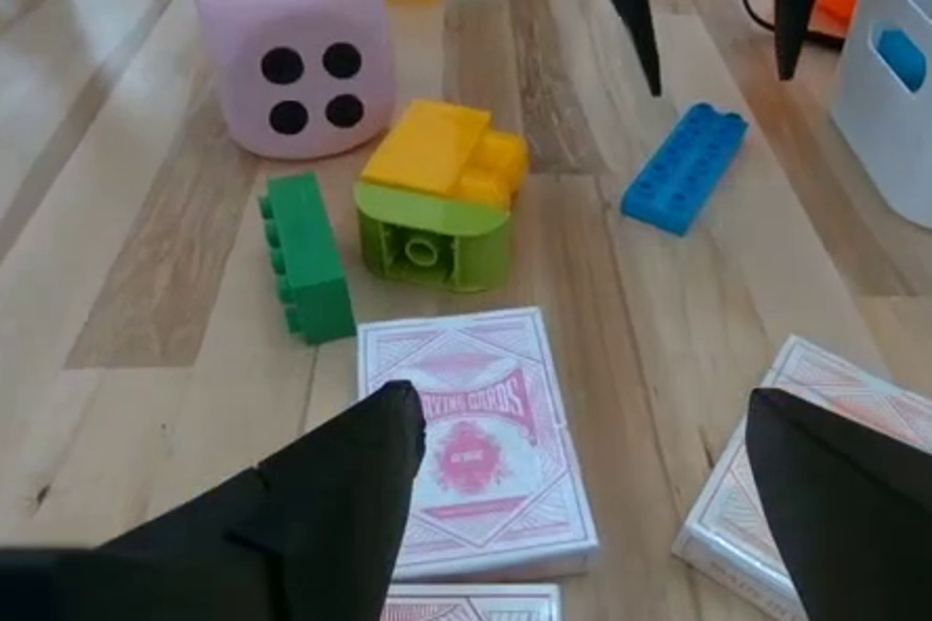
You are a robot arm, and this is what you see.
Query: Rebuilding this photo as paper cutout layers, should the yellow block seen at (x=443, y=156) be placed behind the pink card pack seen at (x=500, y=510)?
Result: yes
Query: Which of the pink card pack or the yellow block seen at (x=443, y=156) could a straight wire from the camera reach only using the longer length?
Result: the yellow block
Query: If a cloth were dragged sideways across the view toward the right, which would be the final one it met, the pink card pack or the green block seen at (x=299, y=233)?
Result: the pink card pack
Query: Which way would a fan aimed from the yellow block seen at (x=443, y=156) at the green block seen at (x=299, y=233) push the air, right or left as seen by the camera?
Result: left
